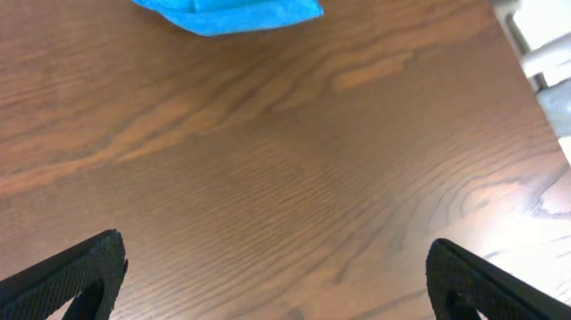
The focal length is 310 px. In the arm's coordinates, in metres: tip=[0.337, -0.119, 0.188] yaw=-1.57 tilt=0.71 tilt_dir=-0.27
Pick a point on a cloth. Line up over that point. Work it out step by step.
Cloth: pixel (216, 4)
Where the gripper would land: (227, 237)
Error right in the image ~ -0.022 m
Error up in the image ~ 0.224 m
Image right, in the arm's axes = (cos(yaw), sin(yaw)) = (cos(-1.57), sin(-1.57)) = (0.001, -1.000)
Image up, in the arm's axes = (-sin(yaw), cos(yaw)) = (1.000, 0.001)
Move = error right * image right + error up * image up = -0.022 * (0.001, -1.000) + 0.224 * (1.000, 0.001) = (0.224, 0.022) m
Target = tip + move = (0.337, -0.119) + (0.224, 0.022) = (0.561, -0.097) m
Distance to move = sqrt(0.224**2 + 0.022**2) = 0.225 m
Lined up before the move (within 0.02 m)? 0.225 >= 0.02, so no
